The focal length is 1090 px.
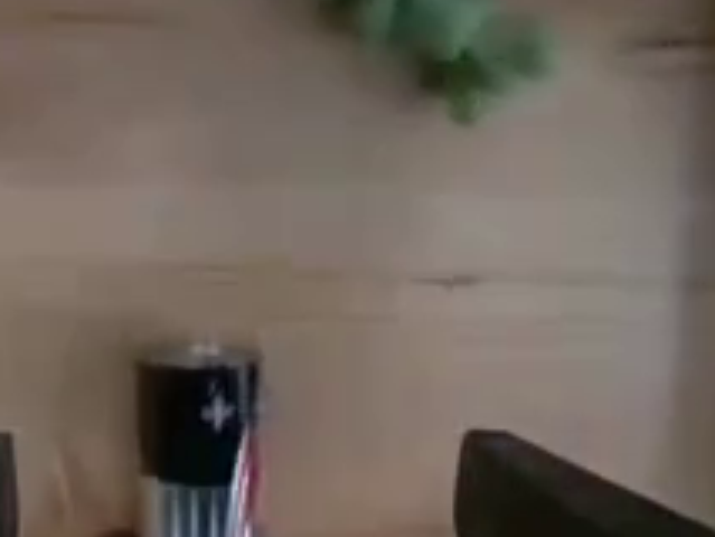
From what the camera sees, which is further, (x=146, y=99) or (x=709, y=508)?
(x=709, y=508)

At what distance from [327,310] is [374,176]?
0.68 inches

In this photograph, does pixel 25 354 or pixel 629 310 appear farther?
pixel 629 310

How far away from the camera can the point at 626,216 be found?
5.90 inches

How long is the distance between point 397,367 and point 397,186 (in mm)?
23

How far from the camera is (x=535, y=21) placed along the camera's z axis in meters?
0.141

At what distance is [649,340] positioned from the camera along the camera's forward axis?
0.502 feet

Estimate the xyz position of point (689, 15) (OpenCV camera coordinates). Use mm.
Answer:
(41, -32, 150)

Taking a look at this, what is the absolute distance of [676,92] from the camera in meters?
0.151

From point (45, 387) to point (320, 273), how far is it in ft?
0.118

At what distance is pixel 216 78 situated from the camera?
0.419 feet

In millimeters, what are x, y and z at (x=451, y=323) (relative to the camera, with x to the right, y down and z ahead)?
(11, 7, 142)

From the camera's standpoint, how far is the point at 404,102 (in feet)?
0.449

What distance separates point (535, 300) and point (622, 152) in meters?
0.022

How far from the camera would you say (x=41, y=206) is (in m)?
0.121

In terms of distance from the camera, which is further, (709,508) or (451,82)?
(709,508)

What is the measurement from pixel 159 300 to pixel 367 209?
2.8cm

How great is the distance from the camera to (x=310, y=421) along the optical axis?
0.448 feet

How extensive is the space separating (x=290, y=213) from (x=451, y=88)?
0.025 metres

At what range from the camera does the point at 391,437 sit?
0.141 m

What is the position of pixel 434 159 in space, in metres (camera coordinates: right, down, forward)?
(0.009, -0.013, 0.139)
